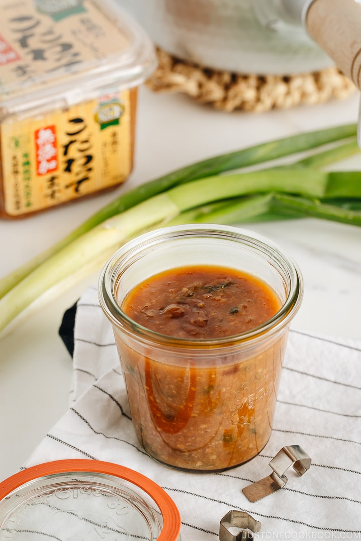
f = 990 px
the metal clip seen at [279, 472] width, estimated (cm) ... 1.1
gripper opening for the weck jar seen at [201, 371] (cm) ... 7.4
lens-to-metal clip seen at [279, 472] distance (cm) ... 43.7
lens-to-weck jar seen at [201, 371] distance (cm) ... 41.5
